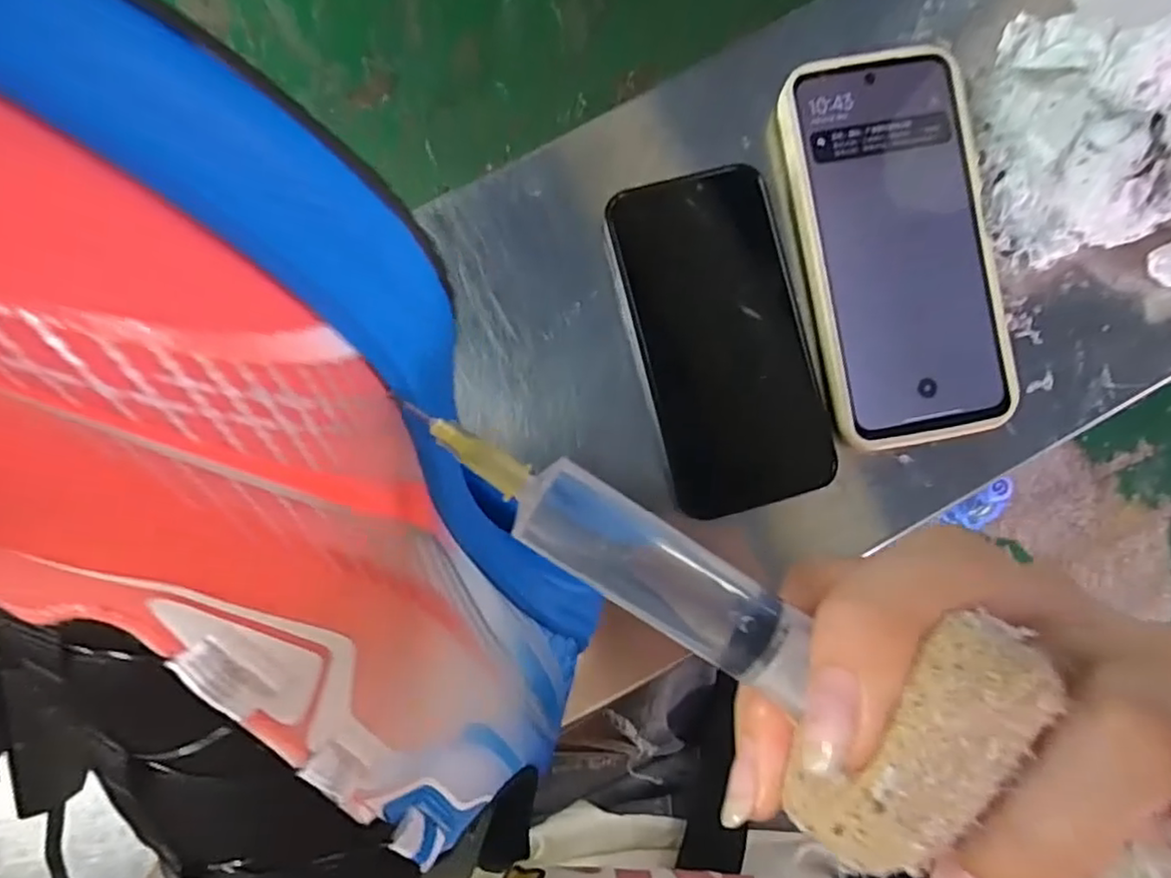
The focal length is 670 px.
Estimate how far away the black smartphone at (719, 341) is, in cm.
29.4
